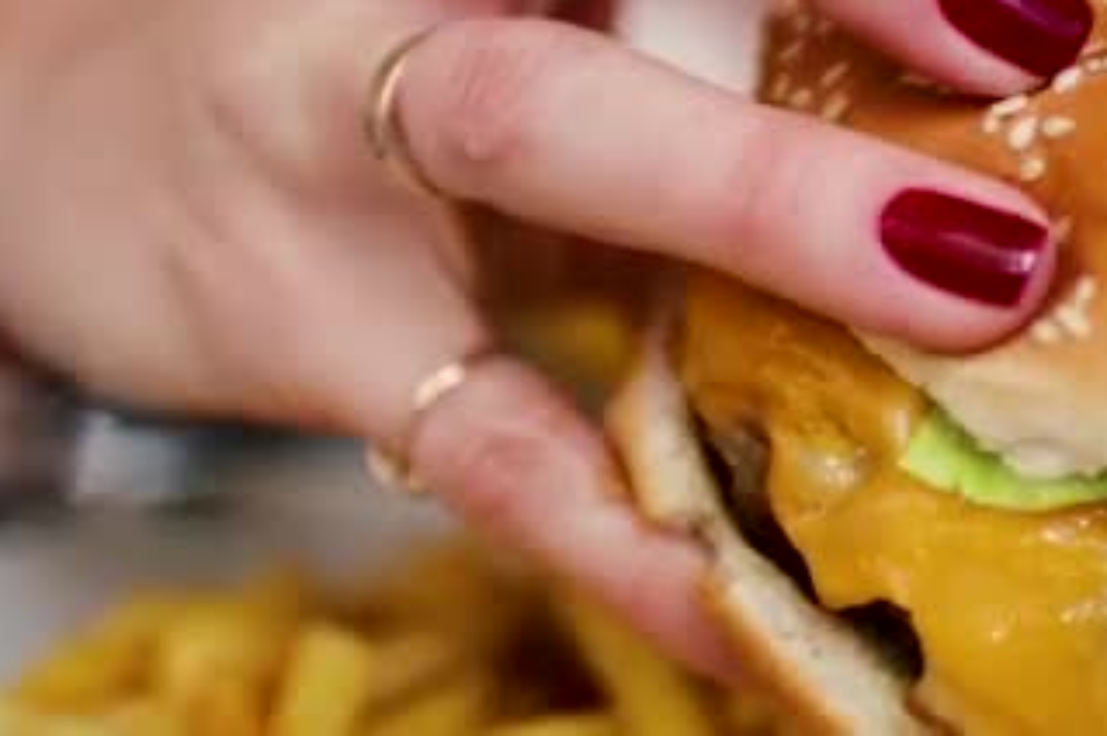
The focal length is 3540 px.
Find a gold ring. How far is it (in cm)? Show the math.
Location: (390, 119)
Edges: (390, 50), (411, 189)
Size in the image = sqrt((411 - 390)^2 + (189 - 50)^2) = 141 px
Actual size: about 1.5 cm
Depth = focal length * actual size / size in the image = 3540 * 1.5 / 141 = 37.7 cm
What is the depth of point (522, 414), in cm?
40.2
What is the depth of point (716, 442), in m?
0.377
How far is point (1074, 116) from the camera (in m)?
0.357
